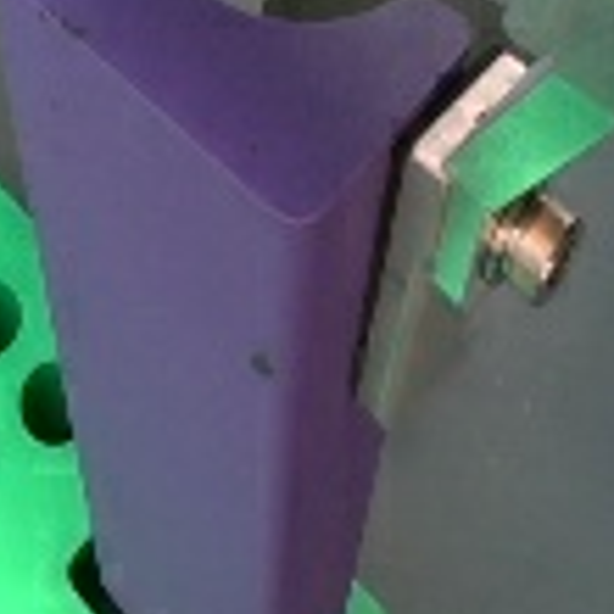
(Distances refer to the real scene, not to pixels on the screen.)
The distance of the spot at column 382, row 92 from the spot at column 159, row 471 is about 8 cm.
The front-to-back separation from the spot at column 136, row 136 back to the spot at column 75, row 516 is 12 cm.
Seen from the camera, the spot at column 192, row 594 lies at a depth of 19 cm.
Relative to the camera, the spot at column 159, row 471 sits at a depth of 17 cm.
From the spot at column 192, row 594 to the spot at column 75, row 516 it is 7 cm.
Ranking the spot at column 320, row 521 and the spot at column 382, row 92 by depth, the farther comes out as the spot at column 320, row 521.
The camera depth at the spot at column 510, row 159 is 11 cm.
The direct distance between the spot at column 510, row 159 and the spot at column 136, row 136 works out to 5 cm.
